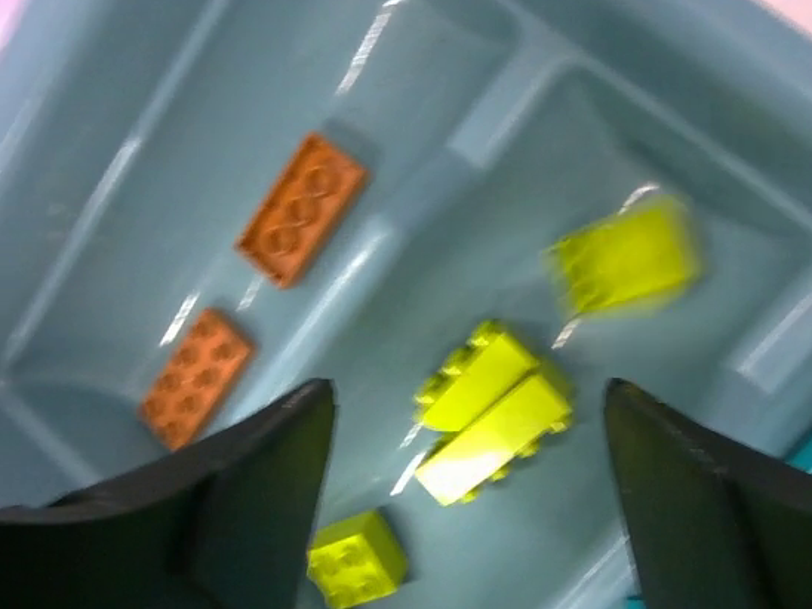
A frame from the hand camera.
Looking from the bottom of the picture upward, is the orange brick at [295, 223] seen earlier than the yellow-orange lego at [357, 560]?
no
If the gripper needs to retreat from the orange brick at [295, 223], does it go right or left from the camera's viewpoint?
right
